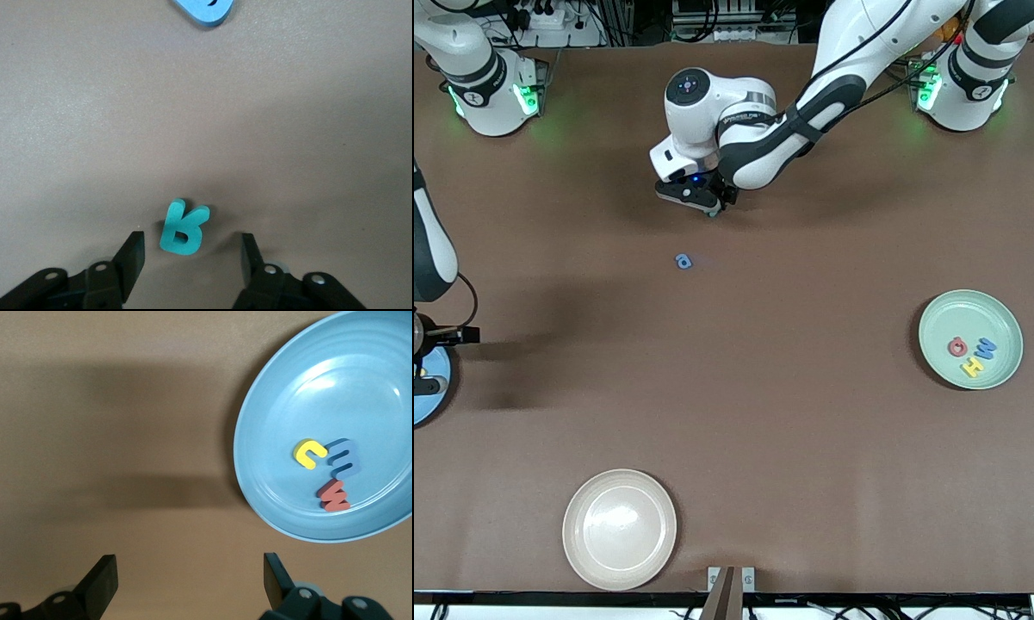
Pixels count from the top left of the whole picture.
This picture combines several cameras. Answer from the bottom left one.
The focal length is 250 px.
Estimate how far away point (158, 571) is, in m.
0.27
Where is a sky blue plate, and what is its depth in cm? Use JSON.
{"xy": [276, 382], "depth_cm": 19.2}
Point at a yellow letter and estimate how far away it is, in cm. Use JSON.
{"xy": [301, 449], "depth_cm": 21.5}
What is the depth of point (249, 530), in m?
0.26
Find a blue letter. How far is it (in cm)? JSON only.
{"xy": [342, 458], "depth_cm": 22.0}
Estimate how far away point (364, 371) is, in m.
0.20
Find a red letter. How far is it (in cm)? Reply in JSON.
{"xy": [334, 496], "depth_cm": 23.5}
